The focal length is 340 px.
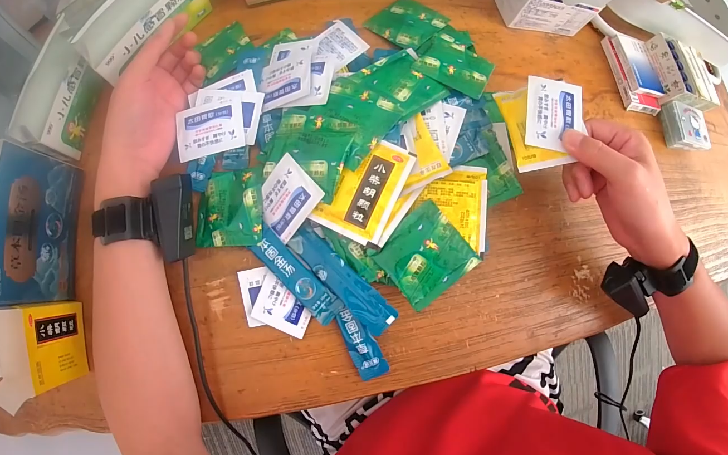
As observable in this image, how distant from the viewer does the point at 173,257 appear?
0.250 meters

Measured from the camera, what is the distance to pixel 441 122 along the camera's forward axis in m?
0.286

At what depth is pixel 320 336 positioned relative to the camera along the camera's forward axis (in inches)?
11.27

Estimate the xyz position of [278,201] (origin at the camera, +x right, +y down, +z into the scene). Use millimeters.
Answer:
(-72, -22, 279)

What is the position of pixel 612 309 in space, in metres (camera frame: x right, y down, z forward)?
(0.279, 0.090, 0.305)

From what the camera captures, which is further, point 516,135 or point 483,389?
point 483,389

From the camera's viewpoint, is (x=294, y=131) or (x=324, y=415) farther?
(x=324, y=415)

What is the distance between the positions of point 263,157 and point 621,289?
1.112 feet

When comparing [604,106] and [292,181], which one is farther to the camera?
[604,106]

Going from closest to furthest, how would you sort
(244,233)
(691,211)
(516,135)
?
(516,135)
(244,233)
(691,211)

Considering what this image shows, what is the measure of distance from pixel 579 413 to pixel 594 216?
1.192m

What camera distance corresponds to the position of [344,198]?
0.274 metres

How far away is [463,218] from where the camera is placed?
0.274 metres

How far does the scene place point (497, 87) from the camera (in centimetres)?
33.0

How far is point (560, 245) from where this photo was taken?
0.308 m

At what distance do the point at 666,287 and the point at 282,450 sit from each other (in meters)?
0.512

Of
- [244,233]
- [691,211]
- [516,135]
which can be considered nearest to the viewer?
[516,135]

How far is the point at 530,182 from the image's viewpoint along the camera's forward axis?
313mm

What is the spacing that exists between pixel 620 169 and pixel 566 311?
0.170 metres

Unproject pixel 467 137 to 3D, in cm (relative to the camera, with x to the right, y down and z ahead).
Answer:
(8.9, -8.2, 28.6)

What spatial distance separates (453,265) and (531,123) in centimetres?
13.5

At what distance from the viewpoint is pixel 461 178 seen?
0.285 m

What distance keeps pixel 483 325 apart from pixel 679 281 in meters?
0.197
